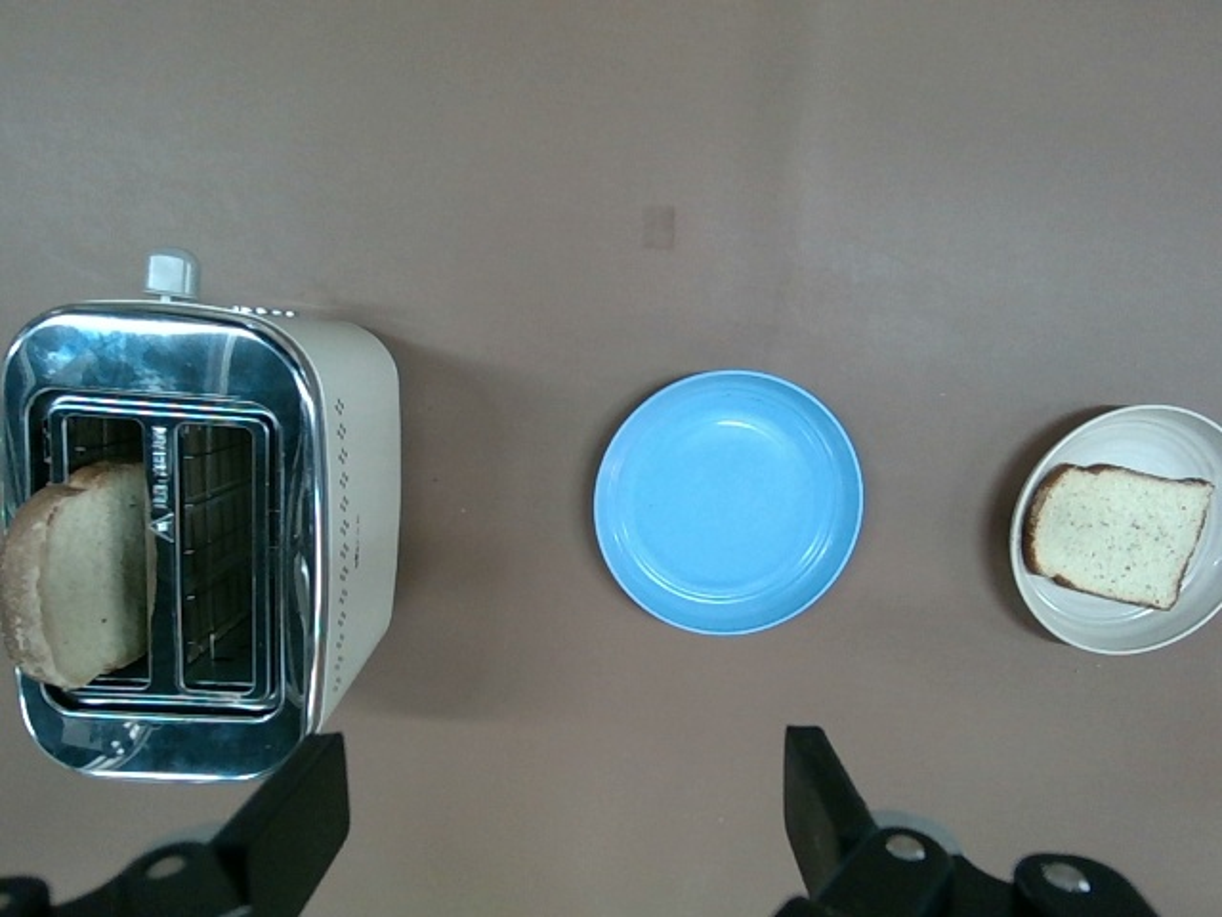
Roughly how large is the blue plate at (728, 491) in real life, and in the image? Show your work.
Real span ≈ 19.8 cm
Edge pixels: (594, 503), (862, 503)
Span in pixels = 862 − 594 = 268 px
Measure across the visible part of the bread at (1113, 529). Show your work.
Real span ≈ 10.0 cm
Edge pixels: (1099, 594), (1127, 469)
Span in pixels = √((1127 − 1099)² + (594 − 469)²) = 128 px
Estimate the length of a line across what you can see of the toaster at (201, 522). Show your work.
Real span ≈ 24.9 cm
Edge pixels: (201, 304), (201, 780)
Span in pixels = 780 − 304 = 476 px
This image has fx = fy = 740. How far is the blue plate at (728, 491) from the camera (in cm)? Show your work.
Depth = focal length × real span ÷ span in pixels = 740 × 19.8 ÷ 268 = 54.7 cm
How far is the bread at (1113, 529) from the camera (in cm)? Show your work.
Depth = focal length × real span ÷ span in pixels = 740 × 10.0 ÷ 128 = 57.8 cm
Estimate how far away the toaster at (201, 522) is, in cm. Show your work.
Depth = focal length × real span ÷ span in pixels = 740 × 24.9 ÷ 476 = 38.7 cm
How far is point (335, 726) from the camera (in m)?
0.578
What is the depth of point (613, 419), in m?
0.548
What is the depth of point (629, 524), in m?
0.552
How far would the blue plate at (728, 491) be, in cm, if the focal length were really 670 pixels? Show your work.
Depth = focal length × real span ÷ span in pixels = 670 × 19.8 ÷ 268 = 49.5 cm
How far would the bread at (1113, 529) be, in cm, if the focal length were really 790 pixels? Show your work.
Depth = focal length × real span ÷ span in pixels = 790 × 10.0 ÷ 128 = 61.7 cm
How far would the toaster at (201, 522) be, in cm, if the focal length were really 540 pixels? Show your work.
Depth = focal length × real span ÷ span in pixels = 540 × 24.9 ÷ 476 = 28.2 cm
